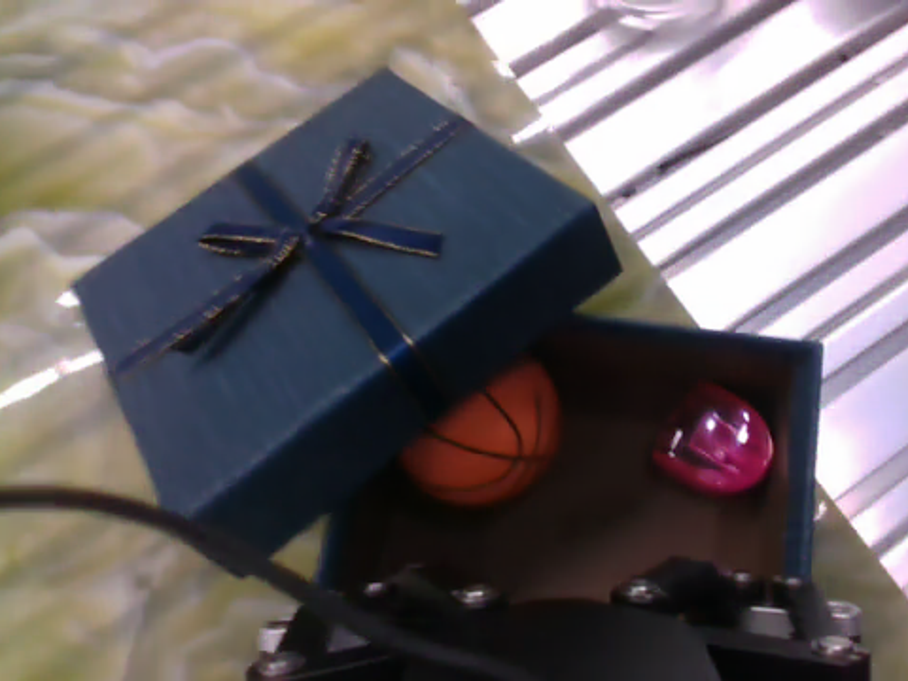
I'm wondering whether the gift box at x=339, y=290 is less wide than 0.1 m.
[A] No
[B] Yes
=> A
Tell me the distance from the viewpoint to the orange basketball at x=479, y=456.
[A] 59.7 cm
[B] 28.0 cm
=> B
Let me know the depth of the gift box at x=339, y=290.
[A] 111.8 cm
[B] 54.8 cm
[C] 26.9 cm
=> C
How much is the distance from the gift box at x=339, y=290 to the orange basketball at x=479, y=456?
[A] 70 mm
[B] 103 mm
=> A
